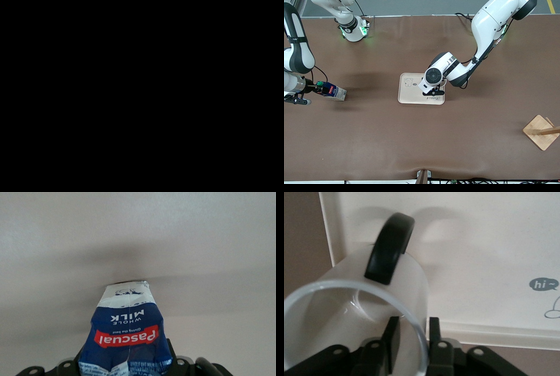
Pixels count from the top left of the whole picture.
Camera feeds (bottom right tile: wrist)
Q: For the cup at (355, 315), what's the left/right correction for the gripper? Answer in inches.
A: Left 2.3 in.
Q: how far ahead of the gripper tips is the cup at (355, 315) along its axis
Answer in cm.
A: Around 3.9 cm.
